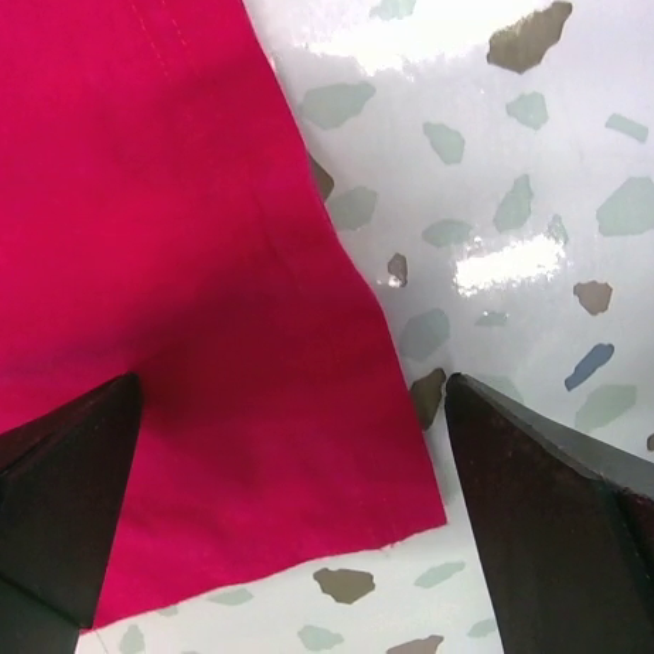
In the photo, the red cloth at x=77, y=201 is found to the left of the gripper.
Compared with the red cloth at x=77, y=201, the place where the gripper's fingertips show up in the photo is lower.
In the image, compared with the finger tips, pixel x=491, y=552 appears lower.
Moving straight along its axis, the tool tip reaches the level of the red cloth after 2.6 cm.
